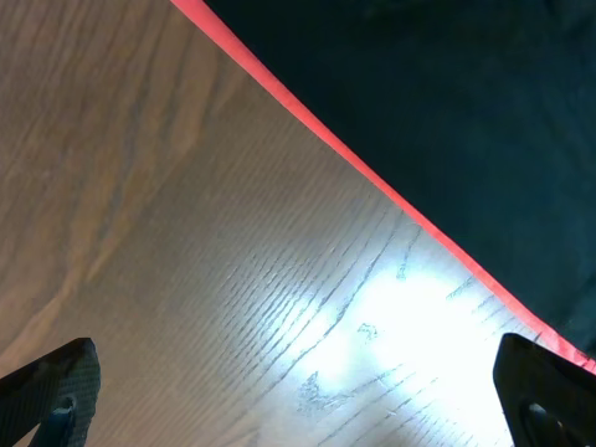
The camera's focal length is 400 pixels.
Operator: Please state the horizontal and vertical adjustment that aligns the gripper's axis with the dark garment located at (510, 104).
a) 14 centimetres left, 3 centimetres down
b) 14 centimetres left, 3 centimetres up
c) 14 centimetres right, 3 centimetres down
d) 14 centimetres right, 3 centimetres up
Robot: d
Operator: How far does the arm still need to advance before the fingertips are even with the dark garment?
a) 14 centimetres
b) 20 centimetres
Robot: b
